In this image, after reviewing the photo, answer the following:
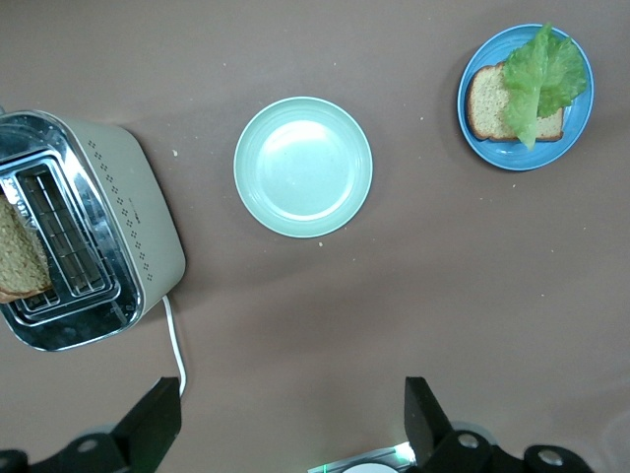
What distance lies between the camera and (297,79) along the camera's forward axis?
0.543 metres

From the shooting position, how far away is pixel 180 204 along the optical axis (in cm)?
57.2

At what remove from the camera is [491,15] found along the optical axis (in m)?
0.536

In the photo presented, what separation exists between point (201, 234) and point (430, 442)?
0.519m

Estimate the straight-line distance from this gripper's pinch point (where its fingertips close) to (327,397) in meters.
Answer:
0.526

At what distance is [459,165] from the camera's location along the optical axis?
57.7cm

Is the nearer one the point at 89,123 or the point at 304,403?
the point at 89,123

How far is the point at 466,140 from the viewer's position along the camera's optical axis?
1.871 ft

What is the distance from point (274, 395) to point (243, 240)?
27.0cm

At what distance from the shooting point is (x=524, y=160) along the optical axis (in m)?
0.566

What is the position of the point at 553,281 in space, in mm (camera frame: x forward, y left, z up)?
(622, -387, -67)

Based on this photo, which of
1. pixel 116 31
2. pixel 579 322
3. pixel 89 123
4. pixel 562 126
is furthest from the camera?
pixel 579 322

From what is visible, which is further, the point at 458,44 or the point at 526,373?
the point at 526,373

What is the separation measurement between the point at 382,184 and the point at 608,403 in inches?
22.45

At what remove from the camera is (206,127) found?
0.551 m

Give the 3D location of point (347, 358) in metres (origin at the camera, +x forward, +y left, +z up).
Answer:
(0.634, -0.050, -0.195)

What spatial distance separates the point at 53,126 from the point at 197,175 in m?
0.208

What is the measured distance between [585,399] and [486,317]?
25.0 centimetres

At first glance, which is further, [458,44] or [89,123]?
[458,44]

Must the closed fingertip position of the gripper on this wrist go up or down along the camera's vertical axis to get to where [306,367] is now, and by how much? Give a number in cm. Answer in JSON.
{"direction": "down", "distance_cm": 14.8}

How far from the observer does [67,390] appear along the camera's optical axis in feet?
2.046

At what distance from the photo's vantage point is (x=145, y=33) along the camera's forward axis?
1.711 feet

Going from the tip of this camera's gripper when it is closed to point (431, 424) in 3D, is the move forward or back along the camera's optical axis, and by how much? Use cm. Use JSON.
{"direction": "back", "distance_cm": 4.9}

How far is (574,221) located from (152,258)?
24.72 inches

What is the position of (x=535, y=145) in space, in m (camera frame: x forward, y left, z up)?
(0.568, -0.325, 0.143)

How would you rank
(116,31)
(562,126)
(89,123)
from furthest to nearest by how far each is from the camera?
(562,126)
(116,31)
(89,123)

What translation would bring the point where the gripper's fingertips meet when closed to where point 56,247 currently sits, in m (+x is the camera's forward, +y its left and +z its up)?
(0.243, 0.271, 0.055)
